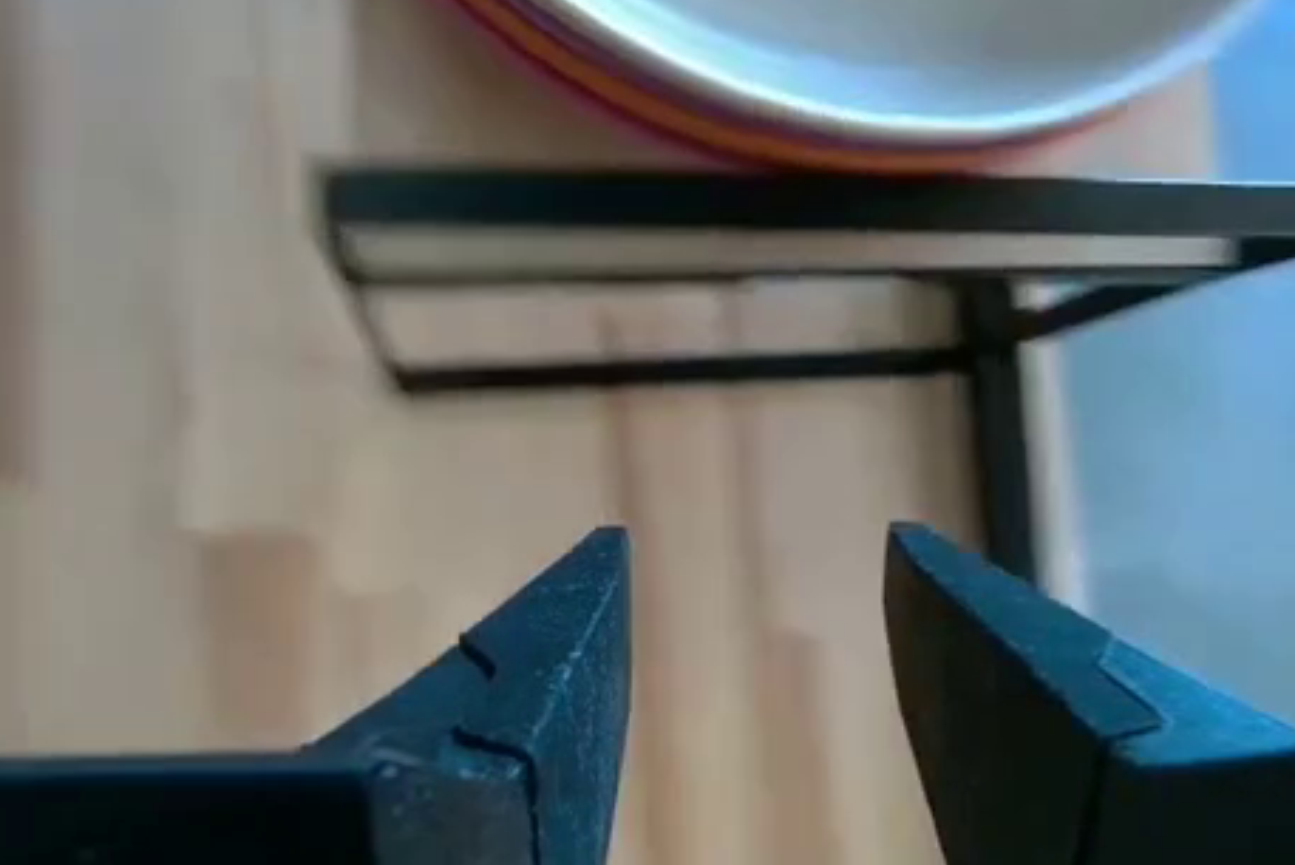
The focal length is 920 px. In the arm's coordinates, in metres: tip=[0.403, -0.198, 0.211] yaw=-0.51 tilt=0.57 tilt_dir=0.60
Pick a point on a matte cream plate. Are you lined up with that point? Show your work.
Matte cream plate: pixel (899, 21)
Spot straight below the gripper: (539, 548)
Offset right in the image: about 0.042 m
Offset up in the image: about 0.098 m
Image right, in the arm's axes = (cos(yaw), sin(yaw)) = (cos(-0.51), sin(-0.51)) = (0.873, -0.488)
Image up, in the arm's axes = (-sin(yaw), cos(yaw)) = (0.488, 0.873)
Move = offset right * image right + offset up * image up = 0.042 * (0.873, -0.488) + 0.098 * (0.488, 0.873) = (0.084, 0.065) m
Target = tip + move = (0.403, -0.198) + (0.084, 0.065) = (0.487, -0.133) m
Distance to move = sqrt(0.084^2 + 0.065^2) = 0.106 m
Lined up (within 0.02 m)? 0.106 >= 0.02, so no
